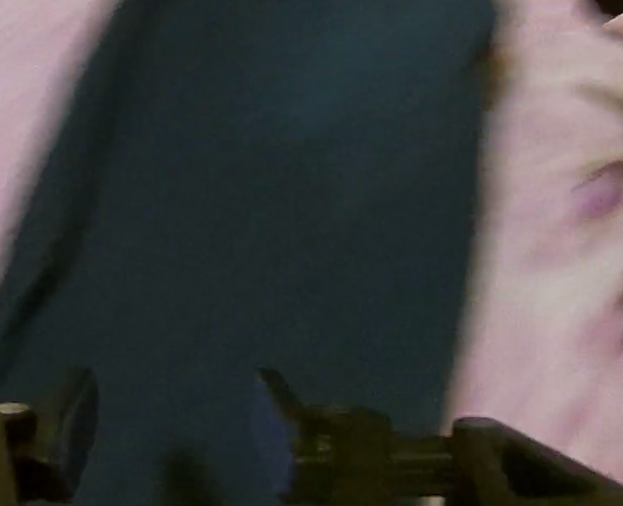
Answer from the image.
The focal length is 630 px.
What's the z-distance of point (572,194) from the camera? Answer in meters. 0.293 meters
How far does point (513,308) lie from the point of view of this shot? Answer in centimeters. 26.4 centimeters
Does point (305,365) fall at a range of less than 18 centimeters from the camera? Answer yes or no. No
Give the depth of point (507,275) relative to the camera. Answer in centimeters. 27.2 centimeters
